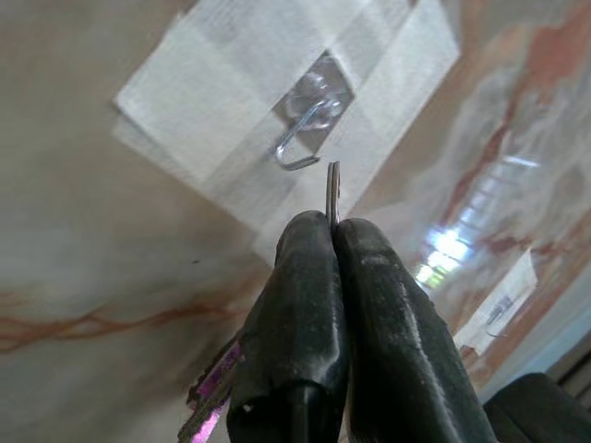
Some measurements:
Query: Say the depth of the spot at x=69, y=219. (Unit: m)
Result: 0.086
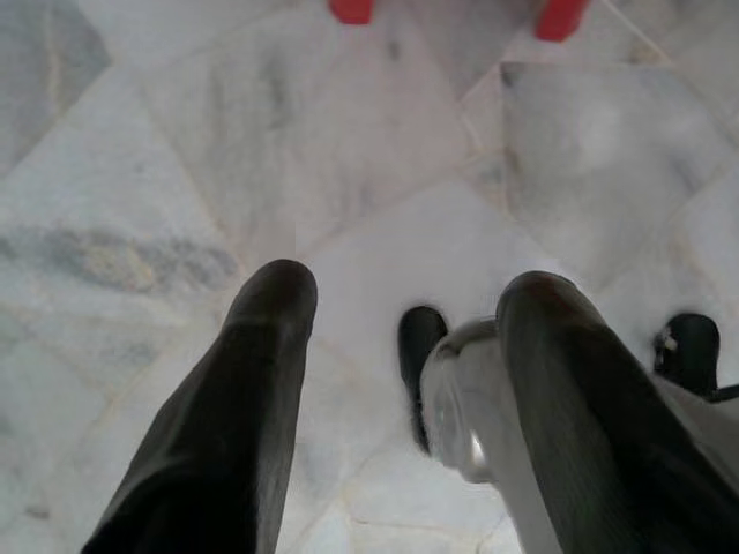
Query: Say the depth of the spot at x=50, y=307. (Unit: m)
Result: 0.660
